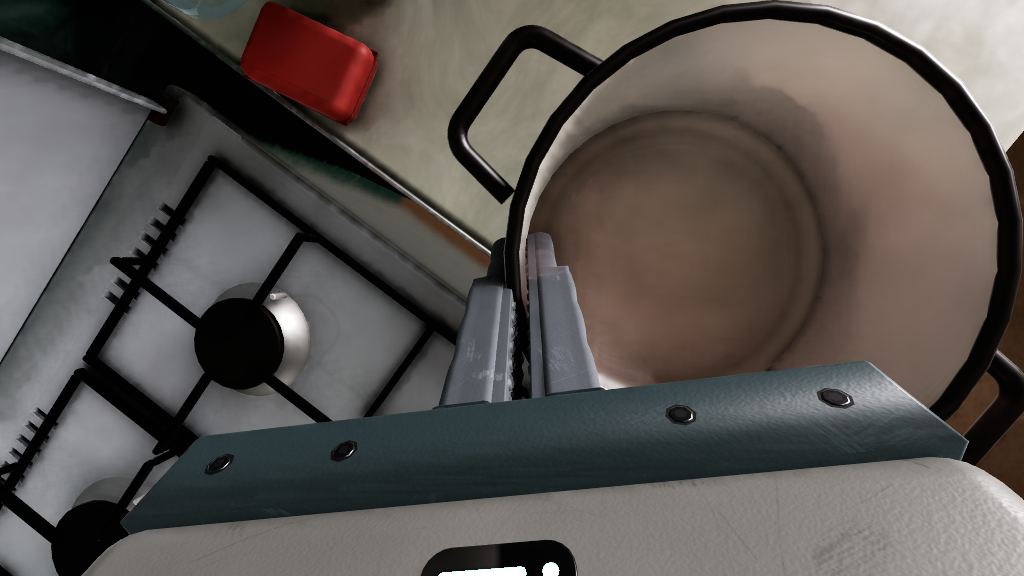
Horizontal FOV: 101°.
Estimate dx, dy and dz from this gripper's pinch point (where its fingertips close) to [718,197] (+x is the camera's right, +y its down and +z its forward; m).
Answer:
(0.111, -0.037, 0.031)

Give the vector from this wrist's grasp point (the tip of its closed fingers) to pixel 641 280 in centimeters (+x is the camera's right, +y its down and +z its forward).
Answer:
(6.9, 1.0, 3.7)

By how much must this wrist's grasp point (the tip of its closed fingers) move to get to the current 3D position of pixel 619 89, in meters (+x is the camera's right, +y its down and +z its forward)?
(0.038, -0.067, -0.034)

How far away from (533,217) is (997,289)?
18.5 cm

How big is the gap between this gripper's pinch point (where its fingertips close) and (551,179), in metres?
0.058

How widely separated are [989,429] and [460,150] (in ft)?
0.743

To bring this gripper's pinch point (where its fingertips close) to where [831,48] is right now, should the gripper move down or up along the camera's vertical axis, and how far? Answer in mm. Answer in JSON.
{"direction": "up", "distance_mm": 71}

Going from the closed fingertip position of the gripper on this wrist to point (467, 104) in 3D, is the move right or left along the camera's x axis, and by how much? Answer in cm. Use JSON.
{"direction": "left", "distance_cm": 2.3}

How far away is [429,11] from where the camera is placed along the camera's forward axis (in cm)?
30.5

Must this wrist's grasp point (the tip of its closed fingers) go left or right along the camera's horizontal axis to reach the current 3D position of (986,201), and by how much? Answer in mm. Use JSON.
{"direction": "right", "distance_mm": 157}

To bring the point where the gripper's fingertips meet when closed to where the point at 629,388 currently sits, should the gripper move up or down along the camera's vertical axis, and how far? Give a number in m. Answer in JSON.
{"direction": "down", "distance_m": 0.033}

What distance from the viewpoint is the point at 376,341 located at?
357 mm

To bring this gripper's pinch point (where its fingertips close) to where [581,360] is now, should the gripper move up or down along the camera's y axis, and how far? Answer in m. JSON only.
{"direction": "down", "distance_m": 0.033}

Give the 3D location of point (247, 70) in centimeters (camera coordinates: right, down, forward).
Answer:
(-18.4, -15.1, 29.3)

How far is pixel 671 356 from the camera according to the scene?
0.247 metres

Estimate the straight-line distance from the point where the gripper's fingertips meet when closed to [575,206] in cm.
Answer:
5.8

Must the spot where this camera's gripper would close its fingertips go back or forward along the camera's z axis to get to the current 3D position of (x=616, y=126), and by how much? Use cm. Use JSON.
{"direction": "forward", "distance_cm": 2.6}

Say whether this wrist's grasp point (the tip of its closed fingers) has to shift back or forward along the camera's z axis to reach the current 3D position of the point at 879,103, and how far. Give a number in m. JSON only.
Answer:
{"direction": "back", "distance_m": 0.047}

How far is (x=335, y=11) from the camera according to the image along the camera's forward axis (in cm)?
31.1

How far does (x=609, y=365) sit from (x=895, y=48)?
180 mm
